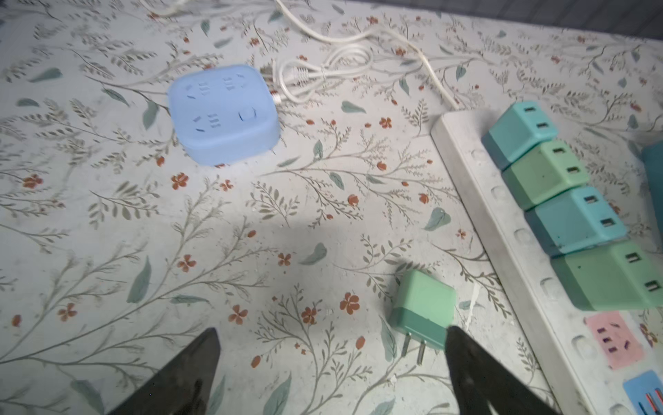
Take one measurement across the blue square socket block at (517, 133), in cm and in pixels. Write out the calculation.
Physical span ≈ 3.9 cm
Opposite edges: (504, 112), (528, 150)
Span in the image = √((528 - 504)² + (150 - 112)²) = 45 px
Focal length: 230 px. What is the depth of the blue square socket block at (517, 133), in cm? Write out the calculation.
Distance from the camera = focal length · physical span / span in the image = 230 · 3.9 / 45 = 19.9 cm
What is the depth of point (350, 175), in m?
0.253
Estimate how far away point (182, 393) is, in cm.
7.2
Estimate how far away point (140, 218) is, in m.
0.214
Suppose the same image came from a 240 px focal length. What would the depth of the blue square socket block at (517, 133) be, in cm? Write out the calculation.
Distance from the camera = focal length · physical span / span in the image = 240 · 3.9 / 45 = 20.8 cm
